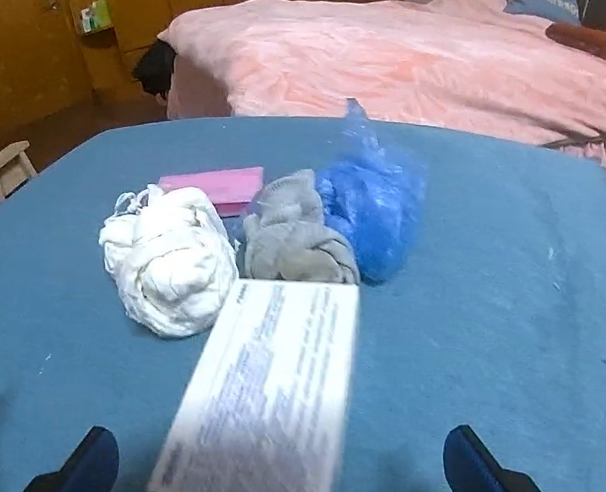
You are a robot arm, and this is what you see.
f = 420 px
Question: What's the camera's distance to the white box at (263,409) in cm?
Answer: 12.4

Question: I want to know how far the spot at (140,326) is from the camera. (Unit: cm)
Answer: 20.1

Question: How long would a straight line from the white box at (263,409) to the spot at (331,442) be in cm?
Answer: 2.5

